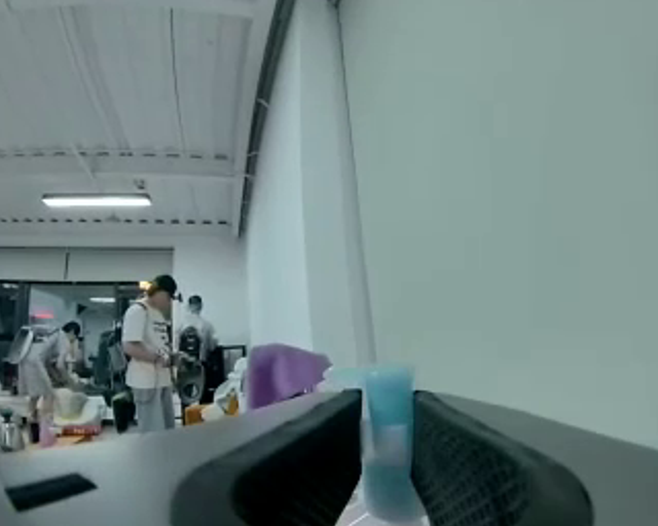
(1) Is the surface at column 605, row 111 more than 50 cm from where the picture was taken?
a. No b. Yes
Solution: a
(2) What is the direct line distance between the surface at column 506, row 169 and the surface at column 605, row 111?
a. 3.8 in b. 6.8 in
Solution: b
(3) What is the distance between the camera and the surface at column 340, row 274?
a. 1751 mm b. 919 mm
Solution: b
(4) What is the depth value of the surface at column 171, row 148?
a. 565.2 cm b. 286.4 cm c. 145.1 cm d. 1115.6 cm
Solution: b
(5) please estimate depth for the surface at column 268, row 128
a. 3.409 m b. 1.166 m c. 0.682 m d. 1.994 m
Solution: d
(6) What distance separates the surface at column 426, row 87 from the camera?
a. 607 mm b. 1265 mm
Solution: a
